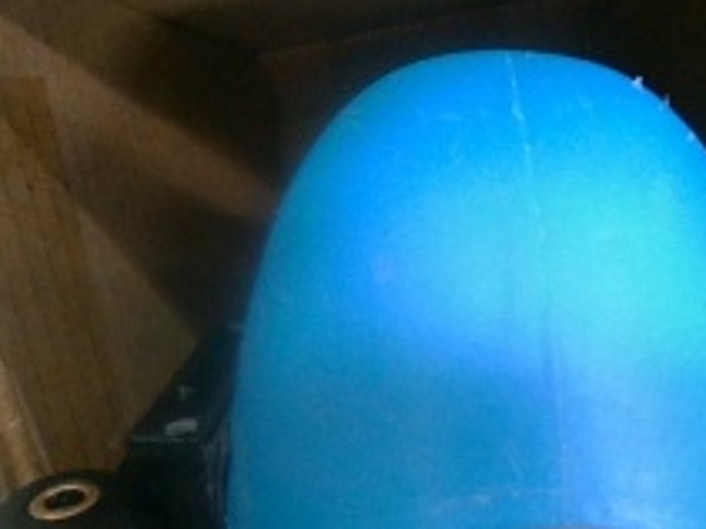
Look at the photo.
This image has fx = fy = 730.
Based on this photo, what's the distance between the point at (684, 376) and the blue bottle at (510, 376)? Measure in millimeters. Answer: 17
camera to the blue bottle at (510, 376) distance pls
Measure in millimeters. Answer: 63
is the point at (38, 71) more distant from the lens than the point at (389, 416) Answer: yep
The point at (399, 195) is less than 40 mm from camera, true? Answer: nope
Give me the range from the camera to the point at (677, 256). Measure in millimeters. Answer: 67
Tell me the distance from the camera to the point at (684, 376). Measure in millimeters. Answer: 64
